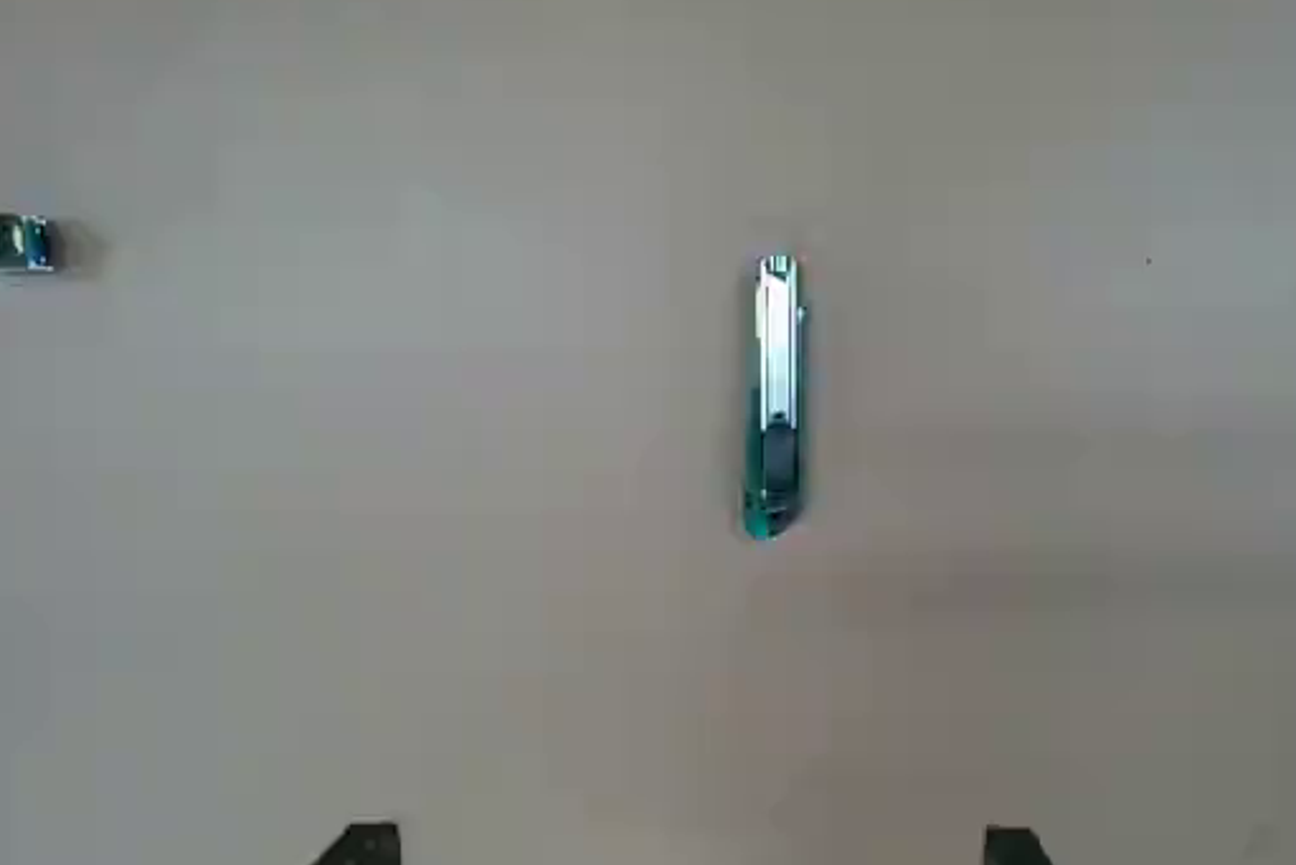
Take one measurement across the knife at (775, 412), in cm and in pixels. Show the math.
Real size: about 16.9 cm
Opposite edges: (772, 536), (780, 255)
Size in pixels = sqrt((780 - 772)^2 + (536 - 255)^2) = 281 px
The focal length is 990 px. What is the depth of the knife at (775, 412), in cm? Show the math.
Distance = focal length * real size / size in pixels = 990 * 16.9 / 281 = 59.5 cm
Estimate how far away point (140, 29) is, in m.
0.568
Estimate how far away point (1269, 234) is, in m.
0.596
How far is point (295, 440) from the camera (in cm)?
60.9
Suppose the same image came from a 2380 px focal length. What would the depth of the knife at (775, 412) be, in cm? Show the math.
Distance = focal length * real size / size in pixels = 2380 * 16.9 / 281 = 143.1 cm
